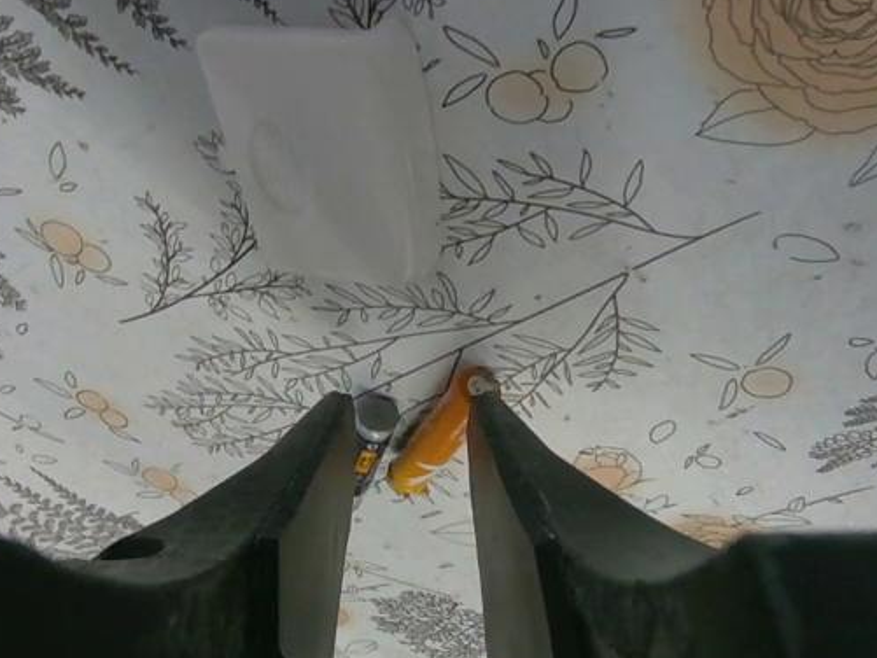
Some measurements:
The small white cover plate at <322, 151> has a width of 3.7 centimeters.
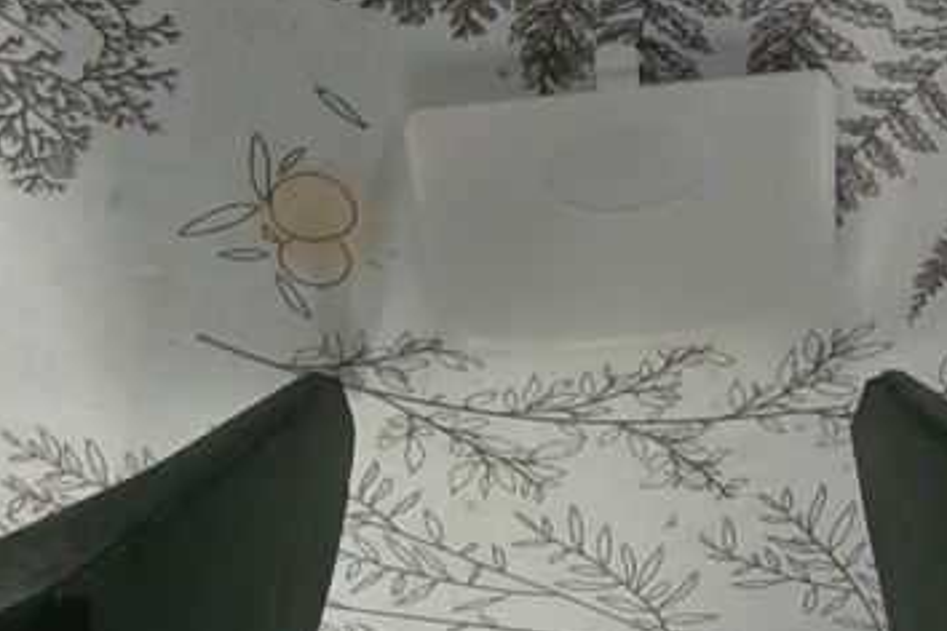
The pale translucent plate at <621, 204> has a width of 5.0 centimeters.
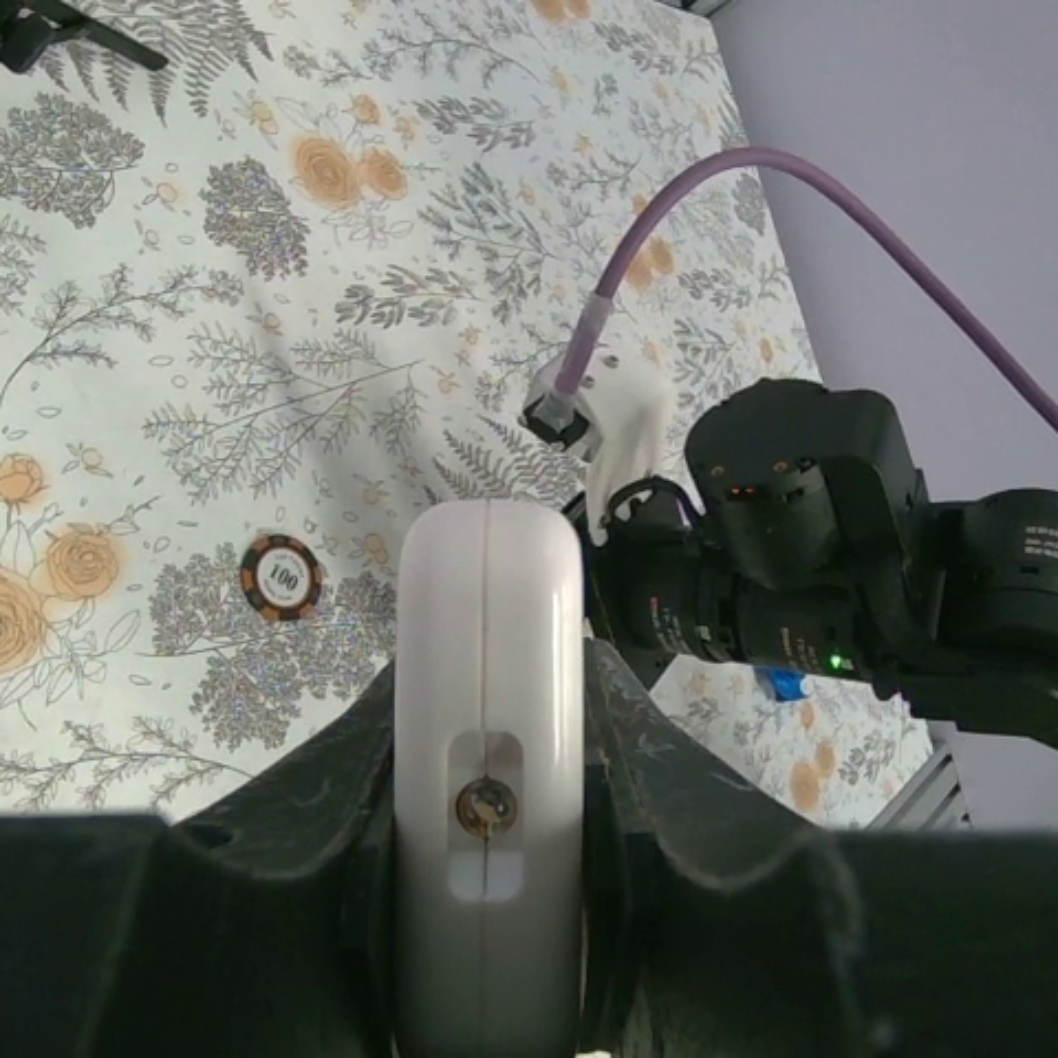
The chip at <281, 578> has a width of 3.9 centimeters.
